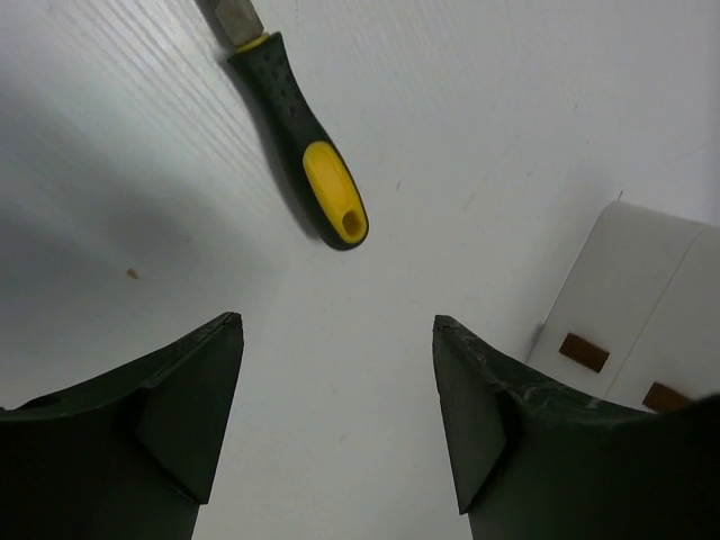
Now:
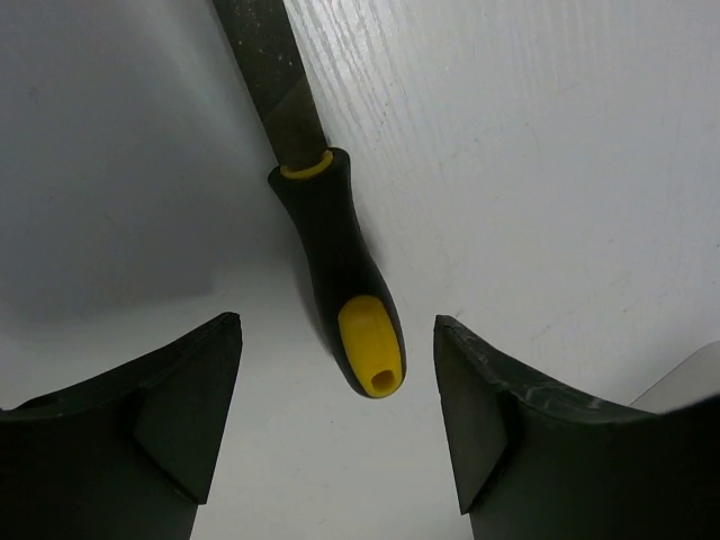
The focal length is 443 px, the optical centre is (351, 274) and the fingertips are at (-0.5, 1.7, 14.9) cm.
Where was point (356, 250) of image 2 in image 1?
[302, 107]
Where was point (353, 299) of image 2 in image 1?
[310, 145]
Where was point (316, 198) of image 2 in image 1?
[264, 64]
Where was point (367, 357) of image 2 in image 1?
[332, 195]
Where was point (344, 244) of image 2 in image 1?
[293, 101]
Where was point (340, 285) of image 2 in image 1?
[297, 135]
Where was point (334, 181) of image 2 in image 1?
[274, 50]
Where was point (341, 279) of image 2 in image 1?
[297, 130]
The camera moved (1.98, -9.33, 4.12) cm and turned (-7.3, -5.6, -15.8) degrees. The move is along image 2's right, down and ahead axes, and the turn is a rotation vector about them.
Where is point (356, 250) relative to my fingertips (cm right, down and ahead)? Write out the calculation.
In image 1: (302, 107)
Lens distortion: small
Without the rotation = (302, 107) rotated by (7.3, 5.6, 15.8) degrees = (401, 38)
Shift in y = 38 − 250 = -212 px
Pixels from centre = 38 − 274 = -236 px
Depth = (focal length × move down − pixels from centre × move ahead) ÷ shift = (443 × (-9.33) − (-236) × 4.12) ÷ (-212) = (-4133.19 − (-972.32)) ÷ (-212) = -3160.87 ÷ (-212) = 14.9 cm
Right of the camera = (x − centre x) × depth ÷ focal length = (356 − 351) × 14.9 ÷ 443 = 0.2 cm
Down from the camera = (y − centre y) × depth ÷ focal length = (250 − 274) × 14.9 ÷ 443 = -0.8 cm
Offset = (right, down, depth) − fingertips = (0.2, -0.8, 14.9) − (-0.5, 1.7, 14.9) = (0.7, -2.5, 0.0) cm
Between the fingers? no
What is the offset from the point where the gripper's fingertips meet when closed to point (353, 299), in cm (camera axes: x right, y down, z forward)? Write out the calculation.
In image 1: (310, 145)
Lens distortion: small
Without the rotation = (310, 145) rotated by (7.3, 5.6, 15.8) degrees = (398, 81)
Shift in y = 81 − 299 = -218 px
Pixels from centre = 81 − 274 = -193 px
Depth = (focal length × move down − pixels from centre × move ahead) ÷ shift = (443 × (-9.33) − (-193) × 4.12) ÷ (-218) = (-4133.19 − (-795.16)) ÷ (-218) = -3338.03 ÷ (-218) = 15.3 cm
Right of the camera = (x − centre x) × depth ÷ focal length = (353 − 351) × 15.3 ÷ 443 = 0.1 cm
Down from the camera = (y − centre y) × depth ÷ focal length = (299 − 274) × 15.3 ÷ 443 = 0.9 cm
Offset = (right, down, depth) − fingertips = (0.1, 0.9, 15.3) − (-0.5, 1.7, 14.9) = (0.6, -0.8, 0.4) cm
Between the fingers? maybe
